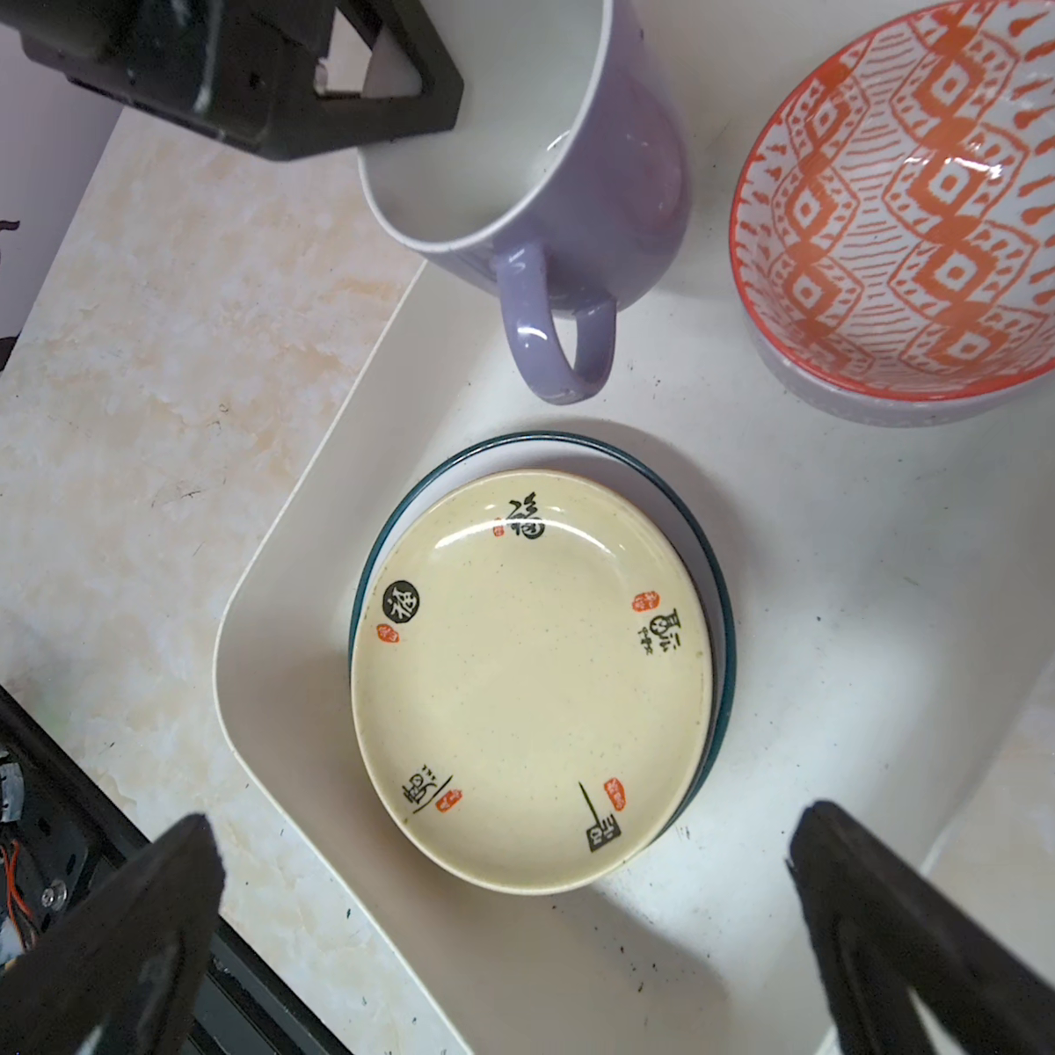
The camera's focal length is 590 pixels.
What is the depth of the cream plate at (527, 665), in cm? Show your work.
Real size ≈ 15.2 cm
Edge pixels: (352, 681), (712, 681)
Size in the image = 712 - 352 = 360 px
Depth = focal length * real size / size in the image = 590 * 15.2 / 360 = 24.9 cm
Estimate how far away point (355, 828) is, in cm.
25.0
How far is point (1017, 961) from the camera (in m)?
0.063
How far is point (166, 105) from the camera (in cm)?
12.9
